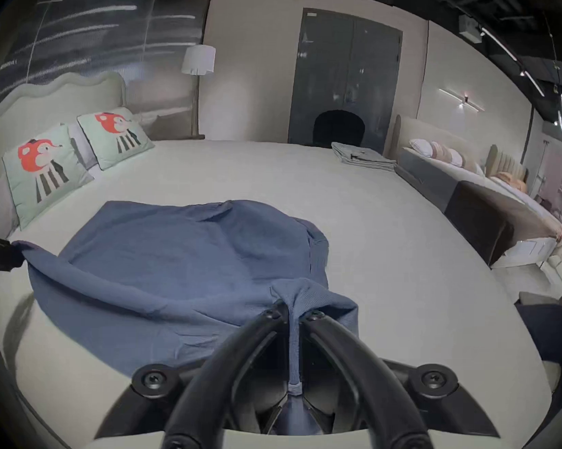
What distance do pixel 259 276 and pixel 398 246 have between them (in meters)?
0.29

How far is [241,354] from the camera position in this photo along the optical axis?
0.06m

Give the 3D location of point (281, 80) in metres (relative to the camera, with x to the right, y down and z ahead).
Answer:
(-0.038, -1.908, 2.126)

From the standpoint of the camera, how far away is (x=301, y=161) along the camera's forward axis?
0.81m

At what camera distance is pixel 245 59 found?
1.96m

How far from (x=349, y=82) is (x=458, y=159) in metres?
1.90

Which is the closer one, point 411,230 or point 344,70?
point 411,230

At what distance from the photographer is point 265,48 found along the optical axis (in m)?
1.87

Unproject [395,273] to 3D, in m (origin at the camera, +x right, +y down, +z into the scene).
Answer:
(0.198, 0.088, 0.294)

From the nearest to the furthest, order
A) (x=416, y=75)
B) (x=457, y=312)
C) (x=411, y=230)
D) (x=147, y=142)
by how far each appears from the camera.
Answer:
(x=457, y=312) → (x=411, y=230) → (x=147, y=142) → (x=416, y=75)

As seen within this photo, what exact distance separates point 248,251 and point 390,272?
0.24m

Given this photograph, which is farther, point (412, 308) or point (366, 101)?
point (366, 101)

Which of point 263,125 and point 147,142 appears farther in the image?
point 263,125

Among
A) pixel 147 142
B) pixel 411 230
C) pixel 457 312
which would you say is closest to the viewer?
pixel 457 312

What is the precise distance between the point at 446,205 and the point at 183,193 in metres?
1.93

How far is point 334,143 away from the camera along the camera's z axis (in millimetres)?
1093

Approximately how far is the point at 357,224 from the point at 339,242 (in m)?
0.09

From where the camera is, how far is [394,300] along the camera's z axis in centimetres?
24.7

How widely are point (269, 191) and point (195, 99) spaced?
8.565 ft

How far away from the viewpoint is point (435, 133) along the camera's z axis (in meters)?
2.01

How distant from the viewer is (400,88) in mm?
1950

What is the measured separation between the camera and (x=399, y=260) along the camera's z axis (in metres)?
0.32

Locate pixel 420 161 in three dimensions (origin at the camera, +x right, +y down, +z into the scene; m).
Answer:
(1.591, -0.720, 1.761)
